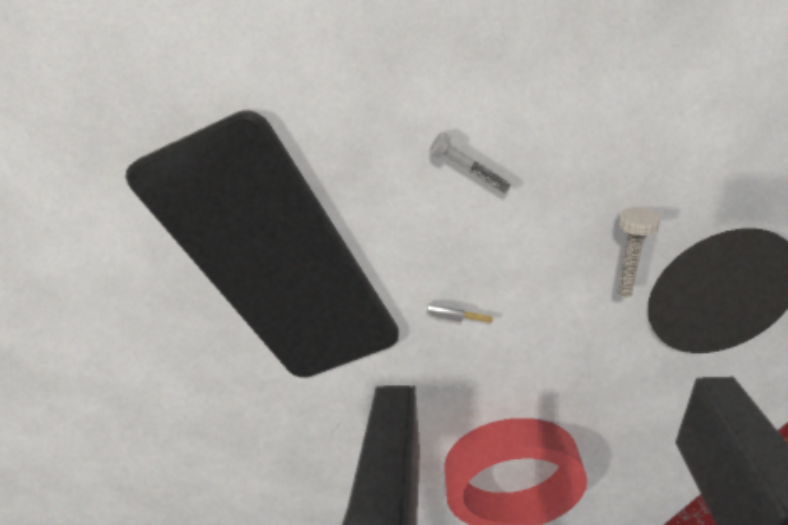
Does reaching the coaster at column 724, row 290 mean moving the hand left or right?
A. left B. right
B
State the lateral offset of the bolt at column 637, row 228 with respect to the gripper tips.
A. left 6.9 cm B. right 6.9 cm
B
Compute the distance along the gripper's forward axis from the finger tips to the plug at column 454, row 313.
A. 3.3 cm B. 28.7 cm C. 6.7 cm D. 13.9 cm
D
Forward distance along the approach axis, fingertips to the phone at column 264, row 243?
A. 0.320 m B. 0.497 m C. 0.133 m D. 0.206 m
C
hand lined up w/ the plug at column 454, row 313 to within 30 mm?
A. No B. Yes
A
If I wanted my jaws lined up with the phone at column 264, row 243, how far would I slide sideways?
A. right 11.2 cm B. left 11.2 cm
B
